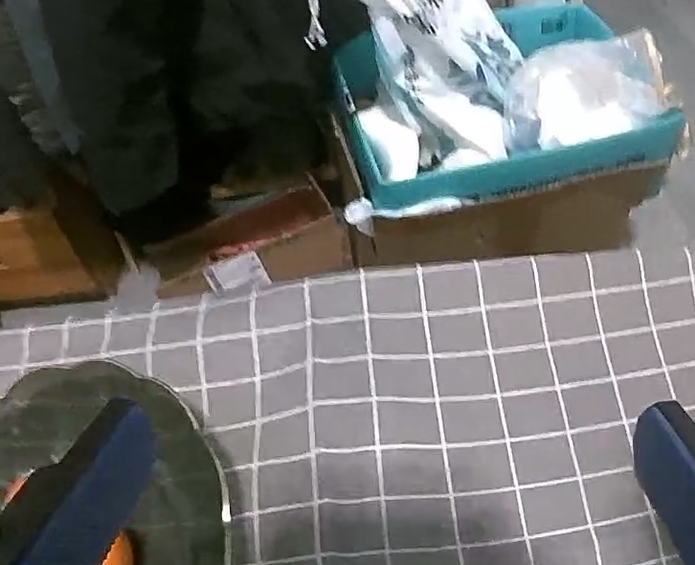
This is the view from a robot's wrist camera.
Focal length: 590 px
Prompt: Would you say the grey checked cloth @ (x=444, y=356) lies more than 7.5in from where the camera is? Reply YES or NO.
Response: YES.

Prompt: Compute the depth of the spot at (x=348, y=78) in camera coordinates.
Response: 26.4in.

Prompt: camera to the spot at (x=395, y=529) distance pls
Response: 12.3in.

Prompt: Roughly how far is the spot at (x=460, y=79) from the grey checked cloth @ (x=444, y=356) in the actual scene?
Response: 12.7in.

